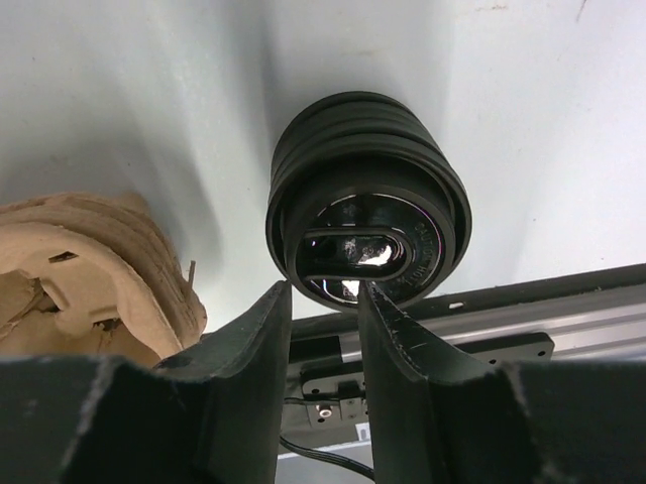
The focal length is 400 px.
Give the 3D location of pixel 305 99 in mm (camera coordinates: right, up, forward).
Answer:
(-11, 71, 193)

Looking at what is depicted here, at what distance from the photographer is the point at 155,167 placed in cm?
20.3

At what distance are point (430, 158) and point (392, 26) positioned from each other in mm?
75

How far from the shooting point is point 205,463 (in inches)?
2.11

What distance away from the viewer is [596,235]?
26.2cm

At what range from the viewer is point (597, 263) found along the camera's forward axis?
27.8cm

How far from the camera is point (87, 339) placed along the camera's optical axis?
0.670 ft

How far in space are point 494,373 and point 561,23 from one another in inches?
8.46

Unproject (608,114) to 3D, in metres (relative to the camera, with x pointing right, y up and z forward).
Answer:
(0.154, 0.072, 0.214)

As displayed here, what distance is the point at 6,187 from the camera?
20.1 cm

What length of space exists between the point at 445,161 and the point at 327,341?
17.7 centimetres

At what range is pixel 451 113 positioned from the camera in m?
0.20

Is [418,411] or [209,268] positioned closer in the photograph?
[418,411]

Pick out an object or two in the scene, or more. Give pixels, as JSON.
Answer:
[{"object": "brown pulp cup carrier", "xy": [91, 262]}]

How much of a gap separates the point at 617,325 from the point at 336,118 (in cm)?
28.9

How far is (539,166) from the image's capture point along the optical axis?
22.8 centimetres

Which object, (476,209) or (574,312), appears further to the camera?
(574,312)
